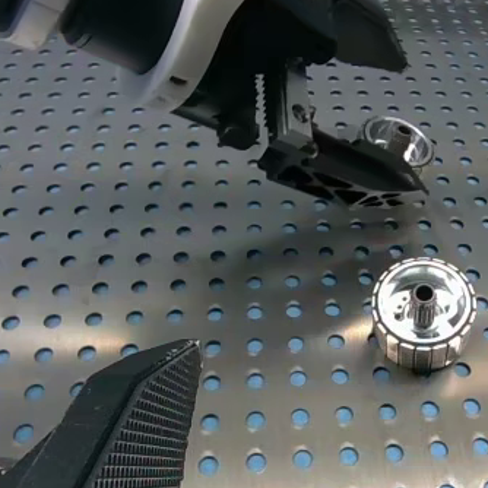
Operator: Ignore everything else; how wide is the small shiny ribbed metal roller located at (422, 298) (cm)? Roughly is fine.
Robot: Around 4 cm across.
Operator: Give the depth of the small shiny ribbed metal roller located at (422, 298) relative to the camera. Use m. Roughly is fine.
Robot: Roughly 0.21 m from the viewpoint.
